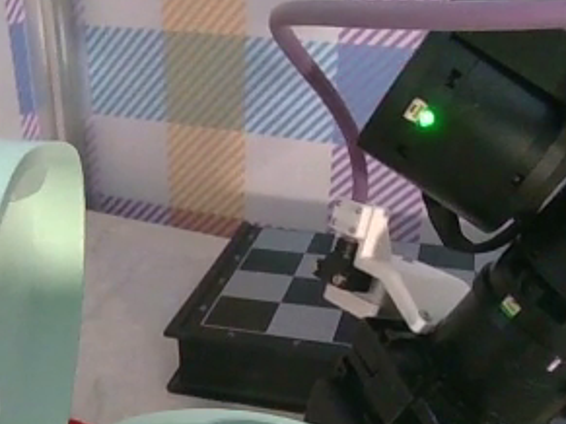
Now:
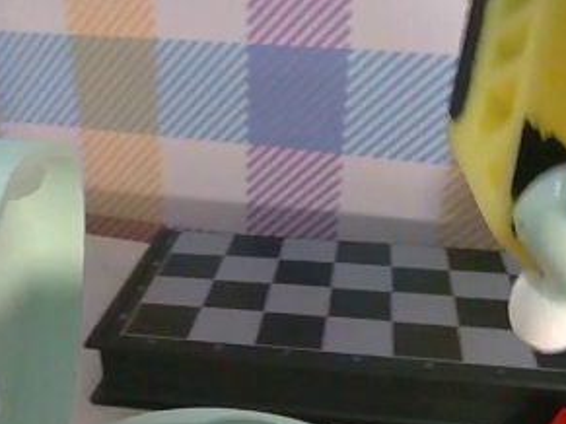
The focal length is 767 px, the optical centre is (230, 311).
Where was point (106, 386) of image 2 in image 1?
[182, 374]
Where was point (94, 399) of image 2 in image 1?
[170, 388]
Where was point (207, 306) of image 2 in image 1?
[285, 302]
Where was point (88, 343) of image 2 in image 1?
[167, 331]
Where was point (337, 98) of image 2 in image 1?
hidden
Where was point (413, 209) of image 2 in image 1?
hidden
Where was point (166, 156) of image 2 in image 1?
[250, 153]
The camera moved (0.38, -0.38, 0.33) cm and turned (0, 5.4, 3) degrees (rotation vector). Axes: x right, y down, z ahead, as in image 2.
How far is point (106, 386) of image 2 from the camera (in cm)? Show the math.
In image 1: (182, 374)
Lens distortion: small
Corrected for the turn = (182, 374) rotated by (0, -5.4, -3) degrees = (112, 379)
Disparity in y = 379 - 386 = -7 px, too small to triangulate
Depth by eye: about 46.8 cm
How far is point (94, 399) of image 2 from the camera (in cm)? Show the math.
In image 1: (170, 388)
Lens distortion: small
Corrected for the turn = (170, 388) rotated by (0, -5.4, -3) degrees = (101, 394)
Disparity in x = 101 - 94 = 7 px, too small to triangulate
Depth by eye: about 46.6 cm
